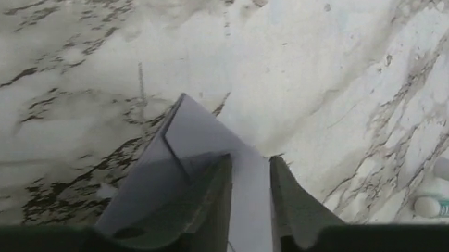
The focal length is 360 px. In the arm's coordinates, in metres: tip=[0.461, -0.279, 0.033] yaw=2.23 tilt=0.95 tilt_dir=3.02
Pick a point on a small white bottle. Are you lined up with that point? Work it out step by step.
Small white bottle: pixel (429, 206)
Where the gripper would land if it went straight down: (230, 156)
Error right in the picture ≈ 0.213 m
Error up in the picture ≈ -0.101 m
Picture right, in the arm's axes = (cos(yaw), sin(yaw)) = (cos(2.23), sin(2.23)) = (-0.612, 0.790)
Picture up, in the arm's axes = (-sin(yaw), cos(yaw)) = (-0.790, -0.612)
Move = error right × picture right + error up × picture up = 0.213 × (-0.612, 0.790) + (-0.101) × (-0.790, -0.612) = (-0.051, 0.230) m
Goal = tip + move = (0.461, -0.279) + (-0.051, 0.230) = (0.410, -0.049) m
Length of the move = √((-0.051)² + 0.230²) = 0.236 m
Lined up (within 0.02 m)? 0.236 ≥ 0.02, so no
